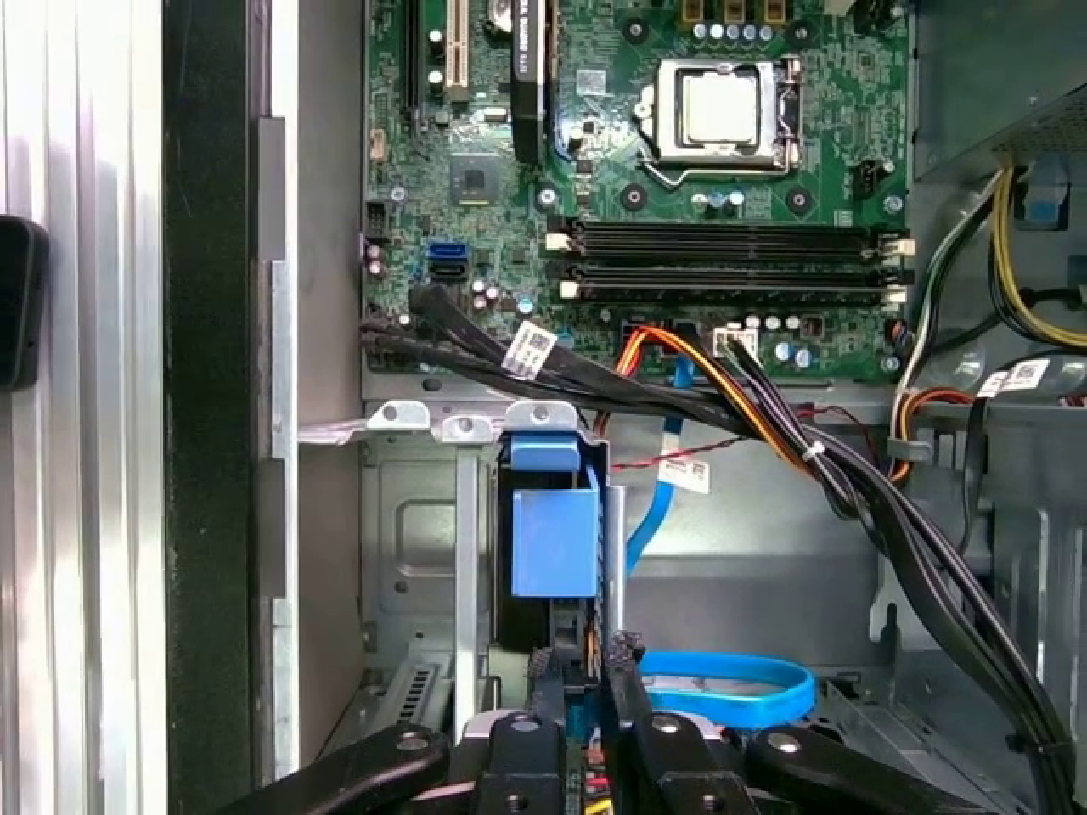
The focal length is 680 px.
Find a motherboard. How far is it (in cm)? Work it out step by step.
Location: (602, 168)
Edge pixels: (364, 191), (906, 191)
Size in pixels = 906 - 364 = 542 px
Real size: about 24.4 cm
Depth = focal length * real size / size in pixels = 680 * 24.4 / 542 = 30.6 cm
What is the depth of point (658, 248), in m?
0.293
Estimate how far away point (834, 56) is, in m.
0.300
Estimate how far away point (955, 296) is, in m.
0.311
